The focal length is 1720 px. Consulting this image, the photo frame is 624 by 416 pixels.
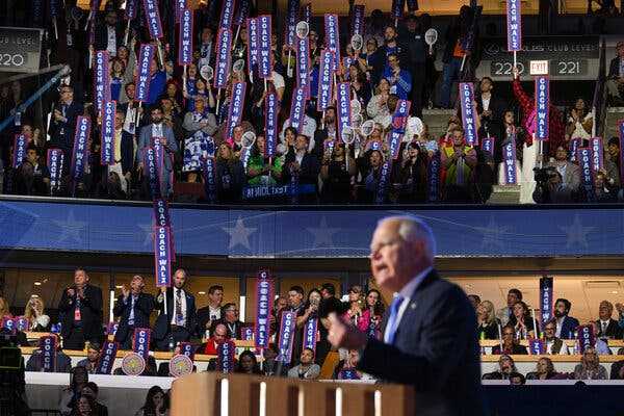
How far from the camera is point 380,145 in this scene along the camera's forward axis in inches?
987

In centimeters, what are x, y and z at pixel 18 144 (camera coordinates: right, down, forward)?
(-429, -93, 2509)

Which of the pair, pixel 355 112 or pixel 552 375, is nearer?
pixel 552 375

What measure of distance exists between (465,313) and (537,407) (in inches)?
421

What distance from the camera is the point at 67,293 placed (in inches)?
885

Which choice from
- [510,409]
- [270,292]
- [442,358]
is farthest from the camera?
[270,292]

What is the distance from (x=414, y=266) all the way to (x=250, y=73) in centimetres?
2180

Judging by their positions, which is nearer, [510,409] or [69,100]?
[510,409]

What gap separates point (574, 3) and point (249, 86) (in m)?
8.47

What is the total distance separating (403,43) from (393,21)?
1.56 meters

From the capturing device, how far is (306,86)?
2700 cm

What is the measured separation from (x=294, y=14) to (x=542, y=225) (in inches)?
255

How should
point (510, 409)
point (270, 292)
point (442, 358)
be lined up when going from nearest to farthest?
point (442, 358)
point (510, 409)
point (270, 292)

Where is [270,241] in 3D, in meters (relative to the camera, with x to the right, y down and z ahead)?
(-0.63, 0.52, 26.36)

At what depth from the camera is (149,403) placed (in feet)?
59.3

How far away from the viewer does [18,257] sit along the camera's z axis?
1111 inches

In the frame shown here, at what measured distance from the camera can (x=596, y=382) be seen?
18484 millimetres

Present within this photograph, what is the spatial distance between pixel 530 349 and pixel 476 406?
14728 mm

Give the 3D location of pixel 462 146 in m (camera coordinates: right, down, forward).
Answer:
(2.11, -0.87, 24.12)

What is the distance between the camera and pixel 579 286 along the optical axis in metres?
28.2

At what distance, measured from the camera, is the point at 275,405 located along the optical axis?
234 inches

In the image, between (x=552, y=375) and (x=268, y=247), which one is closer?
(x=552, y=375)

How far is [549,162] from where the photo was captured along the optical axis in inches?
984
